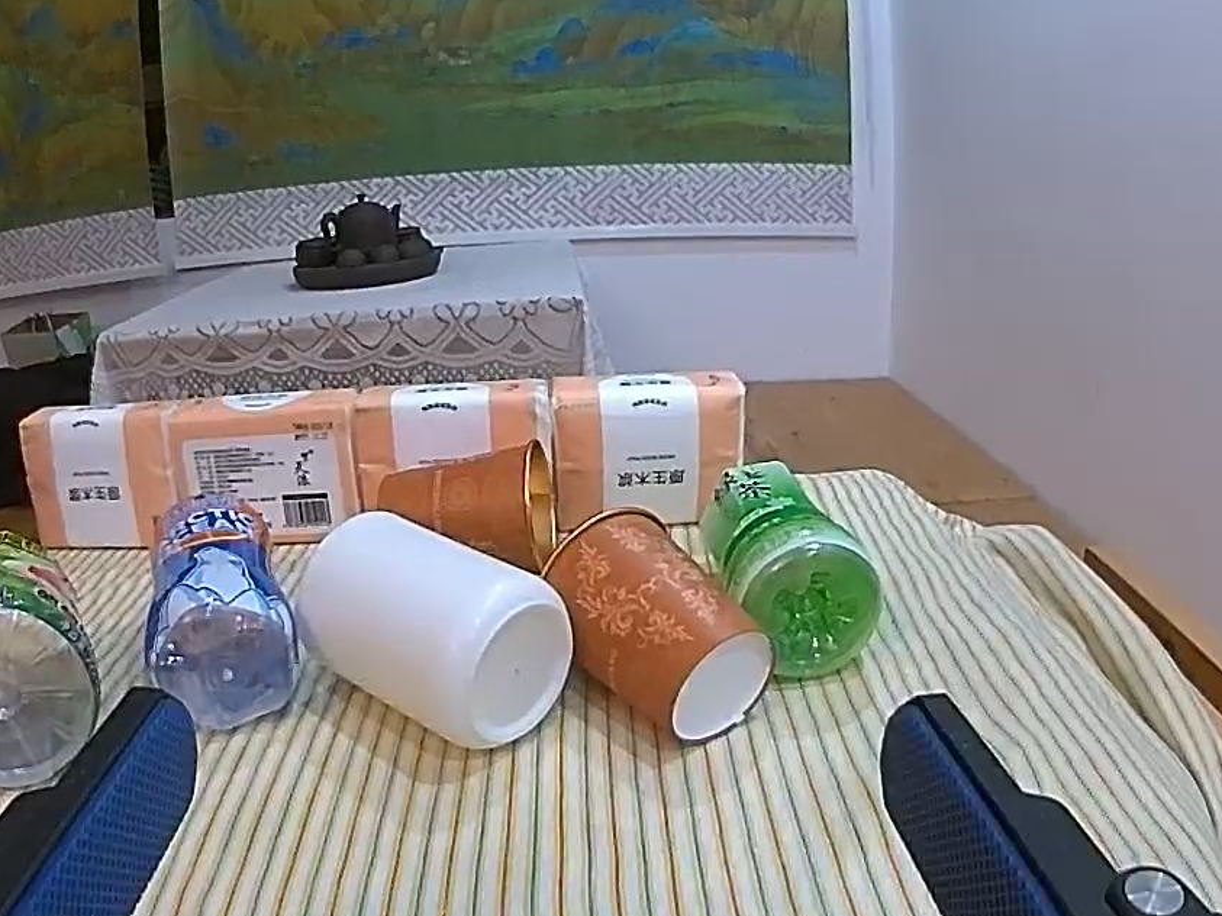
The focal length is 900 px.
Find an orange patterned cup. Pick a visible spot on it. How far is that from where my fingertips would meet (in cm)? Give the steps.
Where the fingertips would meet: at (544, 692), depth ≈ 12.9 cm
Orange patterned cup: at (654, 619), depth ≈ 33.1 cm
Ahead = object depth − fingertip depth = 33.1 − 12.9 = 20.2 cm
Right of the fingertips ≈ 4.3 cm
Down from the fingertips ≈ 2.9 cm
Distance = √(ahead² + right² + down²) = √(20.2² + 4.3² + 2.9²) = 20.9 cm
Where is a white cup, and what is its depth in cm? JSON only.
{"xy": [437, 629], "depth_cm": 31.5}
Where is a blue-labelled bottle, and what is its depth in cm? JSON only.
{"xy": [219, 616], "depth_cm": 33.2}
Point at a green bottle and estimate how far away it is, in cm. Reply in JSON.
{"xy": [790, 571], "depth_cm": 35.5}
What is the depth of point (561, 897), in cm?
26.3
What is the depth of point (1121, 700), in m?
0.33
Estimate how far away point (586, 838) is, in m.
0.29
